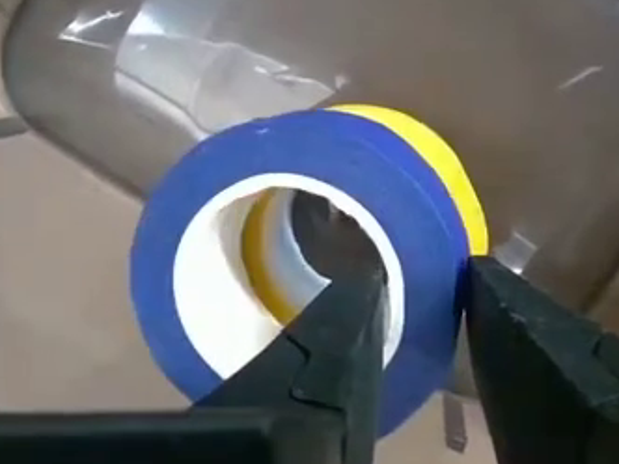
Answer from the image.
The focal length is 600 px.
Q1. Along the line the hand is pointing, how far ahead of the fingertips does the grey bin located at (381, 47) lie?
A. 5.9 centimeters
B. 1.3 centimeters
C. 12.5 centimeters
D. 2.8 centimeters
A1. A

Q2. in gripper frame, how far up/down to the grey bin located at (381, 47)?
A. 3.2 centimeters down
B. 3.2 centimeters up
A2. B

